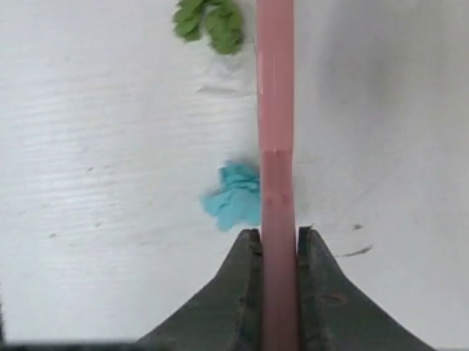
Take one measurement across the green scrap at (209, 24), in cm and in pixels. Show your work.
True size ≈ 3.9 cm
Endpoints: (174, 24), (243, 24)
Size in pixels = 243 − 174 = 69 px
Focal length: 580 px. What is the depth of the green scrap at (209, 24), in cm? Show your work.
Distance from the camera = focal length × true size / size in pixels = 580 × 3.9 / 69 = 32.8 cm
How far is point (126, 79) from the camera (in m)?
0.34
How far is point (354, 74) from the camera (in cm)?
34.2
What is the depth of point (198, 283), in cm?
36.6
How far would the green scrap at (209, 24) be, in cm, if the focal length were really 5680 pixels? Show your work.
Distance from the camera = focal length × true size / size in pixels = 5680 × 3.9 / 69 = 321.0 cm
